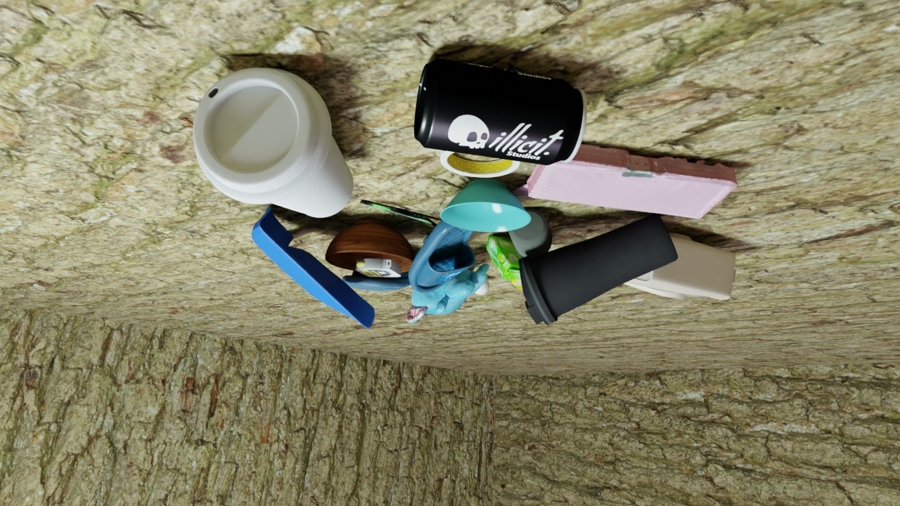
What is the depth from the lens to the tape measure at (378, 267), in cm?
103.5
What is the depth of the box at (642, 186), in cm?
81.3
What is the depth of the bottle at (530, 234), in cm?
98.6
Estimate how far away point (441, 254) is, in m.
0.99
